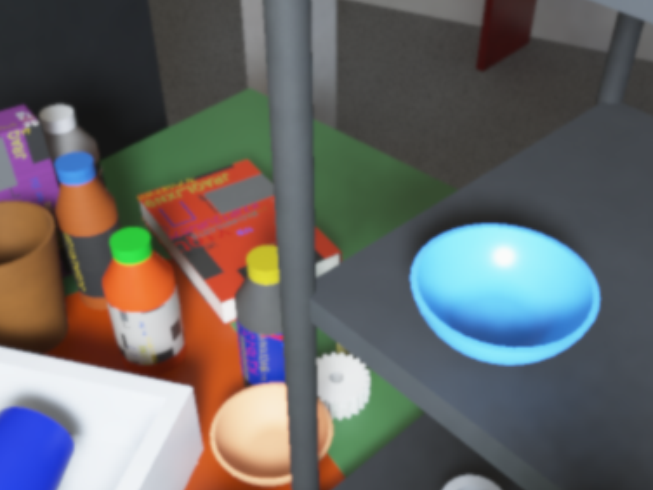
Who's farther from the camera here, the book at (221, 230) or the point at (306, 205)?
the book at (221, 230)
Who's farther from the camera here, the point at (158, 179) or the point at (54, 46)?
the point at (54, 46)
Who's farther from the camera here, the point at (32, 155) or the point at (511, 459)?
the point at (32, 155)
Who's farther from the camera here, the point at (228, 447) or the point at (435, 235)?
the point at (228, 447)
How far apart are the book at (221, 230) and the point at (32, 155) in real space, point to point?
18.7 centimetres
